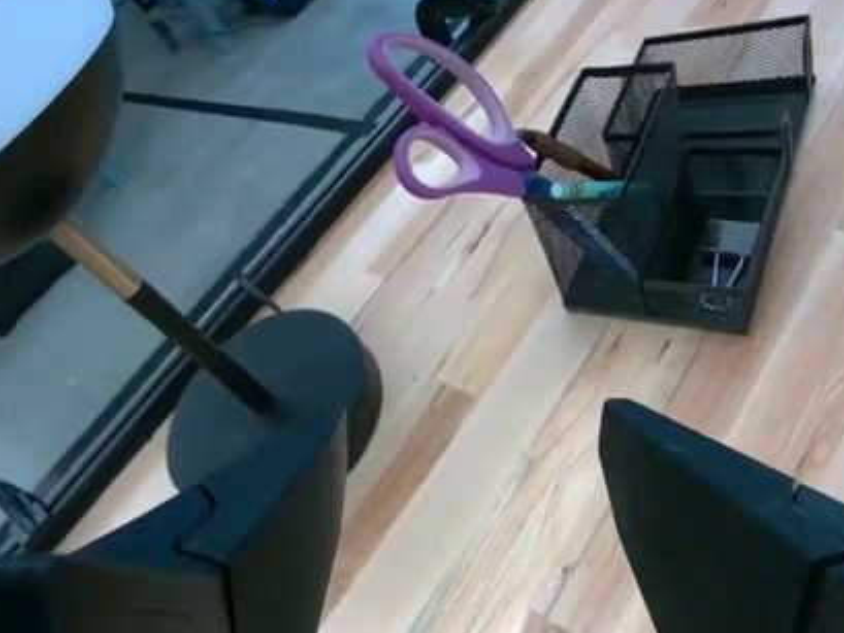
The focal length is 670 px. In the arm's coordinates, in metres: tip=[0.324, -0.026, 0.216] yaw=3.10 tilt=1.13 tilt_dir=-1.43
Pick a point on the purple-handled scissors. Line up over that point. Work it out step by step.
Purple-handled scissors: pixel (492, 157)
Going straight down, the gripper lands: below the picture
Offset right in the picture: about -0.009 m
Offset up in the picture: about 0.218 m
Picture right, in the arm's axes = (cos(yaw), sin(yaw)) = (cos(3.10), sin(3.10)) = (-0.999, 0.042)
Picture up, in the arm's axes = (-sin(yaw), cos(yaw)) = (-0.042, -0.999)
Move = offset right * picture right + offset up * picture up = -0.009 * (-0.999, 0.042) + 0.218 * (-0.042, -0.999) = (0.000, -0.218) m
New position = tip + move = (0.324, -0.026) + (0.000, -0.218) = (0.324, -0.244) m
Distance to move = sqrt(0.000^2 + (-0.218)^2) = 0.218 m
Lined up already (within 0.02 m)? 0.218 >= 0.02, so no
